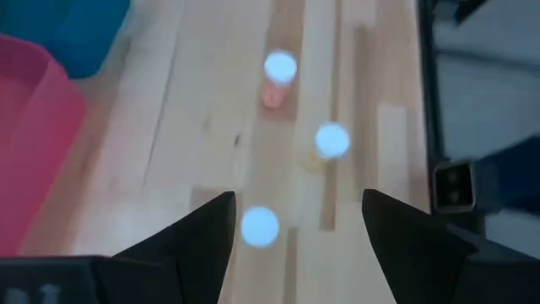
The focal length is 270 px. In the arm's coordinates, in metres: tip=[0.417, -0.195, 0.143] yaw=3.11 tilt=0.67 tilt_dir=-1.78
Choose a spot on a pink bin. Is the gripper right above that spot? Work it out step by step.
Pink bin: pixel (42, 101)
Spot straight below the gripper: (270, 219)
Offset right in the image ~ -0.165 m
Offset up in the image ~ 0.079 m
Image right, in the arm's axes = (cos(yaw), sin(yaw)) = (cos(3.11), sin(3.11)) = (-1.000, 0.032)
Image up, in the arm's axes = (-sin(yaw), cos(yaw)) = (-0.032, -1.000)
Move = offset right * image right + offset up * image up = -0.165 * (-1.000, 0.032) + 0.079 * (-0.032, -1.000) = (0.162, -0.084) m
Target = tip + move = (0.417, -0.195) + (0.162, -0.084) = (0.579, -0.279) m
Length of the move = sqrt(0.162**2 + (-0.084)**2) = 0.182 m
Lined up (within 0.02 m)? 0.182 >= 0.02, so no
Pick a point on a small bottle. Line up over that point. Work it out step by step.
Small bottle: pixel (280, 62)
Spot straight below the gripper: (270, 219)
Offset right in the image ~ 0.007 m
Offset up in the image ~ 0.125 m
Image right, in the arm's axes = (cos(yaw), sin(yaw)) = (cos(3.11), sin(3.11)) = (-1.000, 0.032)
Image up, in the arm's axes = (-sin(yaw), cos(yaw)) = (-0.032, -1.000)
Move = offset right * image right + offset up * image up = 0.007 * (-1.000, 0.032) + 0.125 * (-0.032, -1.000) = (-0.011, -0.125) m
Target = tip + move = (0.417, -0.195) + (-0.011, -0.125) = (0.406, -0.320) m
Length of the move = sqrt((-0.011)**2 + (-0.125)**2) = 0.125 m
Lined up to begin with (within 0.02 m)? 0.125 >= 0.02, so no
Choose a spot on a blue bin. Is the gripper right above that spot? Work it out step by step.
Blue bin: pixel (72, 25)
Spot straight below the gripper: (270, 219)
Offset right in the image ~ -0.159 m
Offset up in the image ~ 0.146 m
Image right, in the arm's axes = (cos(yaw), sin(yaw)) = (cos(3.11), sin(3.11)) = (-1.000, 0.032)
Image up, in the arm's axes = (-sin(yaw), cos(yaw)) = (-0.032, -1.000)
Move = offset right * image right + offset up * image up = -0.159 * (-1.000, 0.032) + 0.146 * (-0.032, -1.000) = (0.154, -0.151) m
Target = tip + move = (0.417, -0.195) + (0.154, -0.151) = (0.571, -0.346) m
Length of the move = sqrt(0.154**2 + (-0.151)**2) = 0.216 m
Lined up (within 0.02 m)? 0.216 >= 0.02, so no
